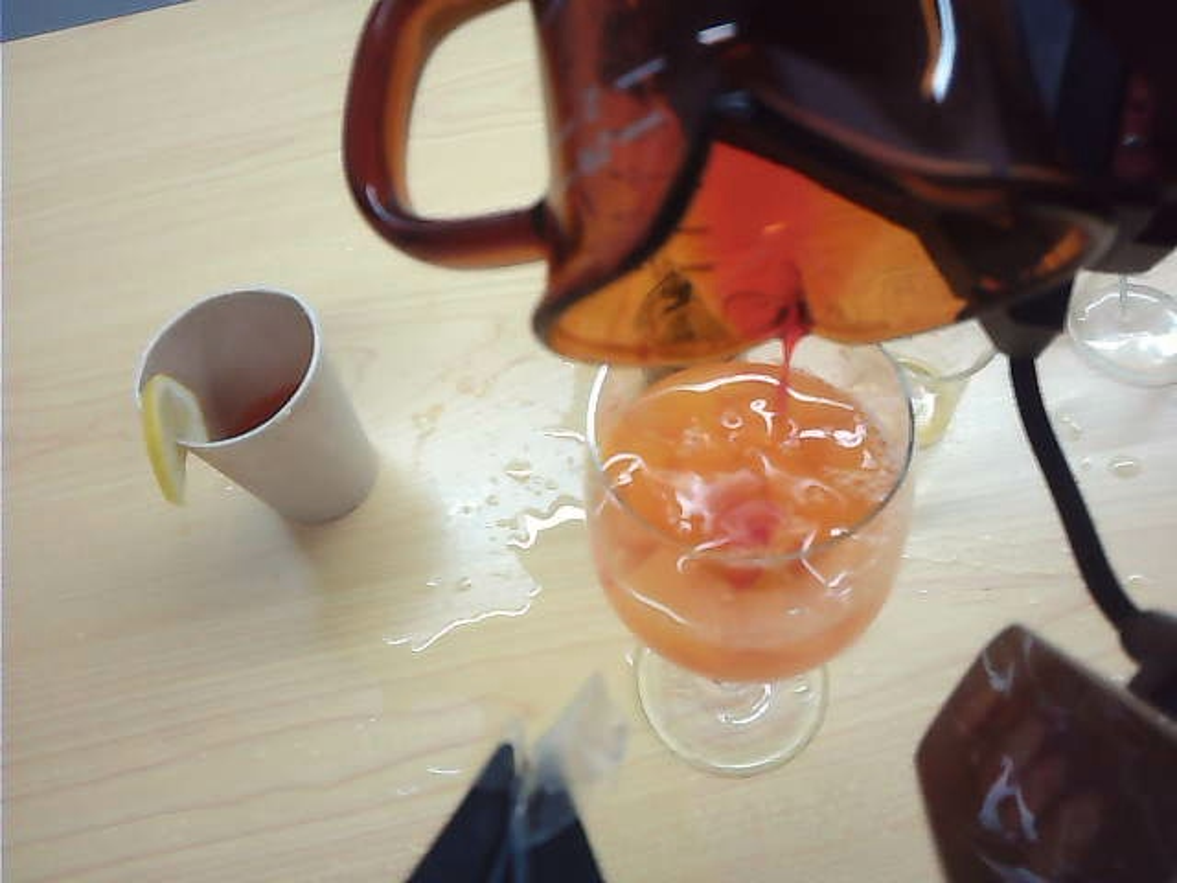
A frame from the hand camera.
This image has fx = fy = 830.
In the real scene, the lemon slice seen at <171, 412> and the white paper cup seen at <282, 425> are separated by 0.038 m, point to point.
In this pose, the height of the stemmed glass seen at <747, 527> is 0.177 m.
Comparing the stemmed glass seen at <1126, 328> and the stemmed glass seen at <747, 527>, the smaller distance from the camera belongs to the stemmed glass seen at <747, 527>.
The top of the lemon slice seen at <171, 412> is 0.117 m above the table.
